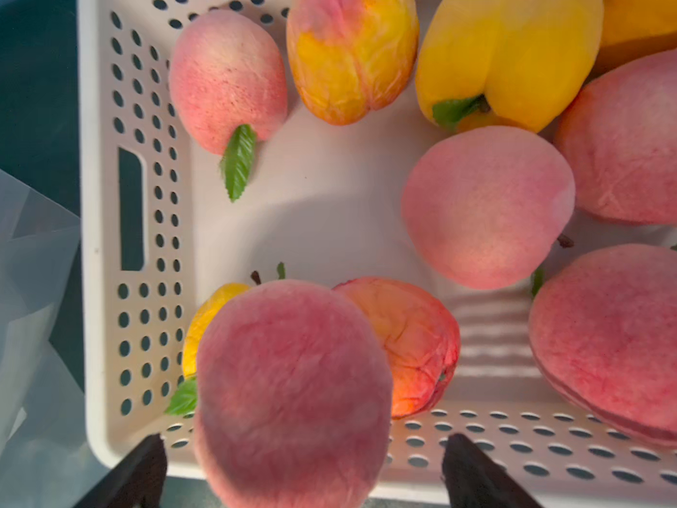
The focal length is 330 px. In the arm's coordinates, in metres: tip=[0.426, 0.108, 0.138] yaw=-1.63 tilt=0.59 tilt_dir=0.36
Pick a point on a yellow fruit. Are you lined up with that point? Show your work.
Yellow fruit: at (507, 55)
Spot straight below the gripper: (301, 458)
Offset right in the picture ~ 0.077 m
Offset up in the picture ~ 0.144 m
Picture right, in the arm's axes = (cos(yaw), sin(yaw)) = (cos(-1.63), sin(-1.63)) = (-0.059, -0.998)
Picture up, in the arm's axes = (-sin(yaw), cos(yaw)) = (0.998, -0.059)
Move = offset right * picture right + offset up * picture up = 0.077 * (-0.059, -0.998) + 0.144 * (0.998, -0.059) = (0.139, -0.085) m
New position = tip + move = (0.426, 0.108) + (0.139, -0.085) = (0.565, 0.023) m
Distance to move = sqrt(0.139**2 + (-0.085)**2) = 0.163 m
Lined up (within 0.02 m)? 0.163 >= 0.02, so no
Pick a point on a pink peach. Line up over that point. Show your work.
Pink peach: at (416, 329)
Spot straight below the gripper: (301, 458)
Offset right in the picture ~ 0.037 m
Offset up in the picture ~ 0.031 m
Picture right, in the arm's axes = (cos(yaw), sin(yaw)) = (cos(-1.63), sin(-1.63)) = (-0.059, -0.998)
Picture up, in the arm's axes = (-sin(yaw), cos(yaw)) = (0.998, -0.059)
Move = offset right * picture right + offset up * picture up = 0.037 * (-0.059, -0.998) + 0.031 * (0.998, -0.059) = (0.029, -0.039) m
New position = tip + move = (0.426, 0.108) + (0.029, -0.039) = (0.455, 0.069) m
Distance to move = sqrt(0.029**2 + (-0.039)**2) = 0.049 m
Lined up before moving (within 0.02 m)? 0.049 >= 0.02, so no
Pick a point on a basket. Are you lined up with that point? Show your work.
Basket: at (313, 216)
Spot straight below the gripper: (301, 458)
Offset right in the picture ~ -0.024 m, ignoring height (the point only appears right of the landing spot because of the viewpoint)
Offset up in the picture ~ 0.096 m
Picture right, in the arm's axes = (cos(yaw), sin(yaw)) = (cos(-1.63), sin(-1.63)) = (-0.059, -0.998)
Picture up, in the arm's axes = (-sin(yaw), cos(yaw)) = (0.998, -0.059)
Move = offset right * picture right + offset up * picture up = -0.024 * (-0.059, -0.998) + 0.096 * (0.998, -0.059) = (0.097, 0.018) m
New position = tip + move = (0.426, 0.108) + (0.097, 0.018) = (0.523, 0.126) m
Distance to move = sqrt(0.097**2 + 0.018**2) = 0.099 m
Lined up (within 0.02 m)? 0.099 >= 0.02, so no
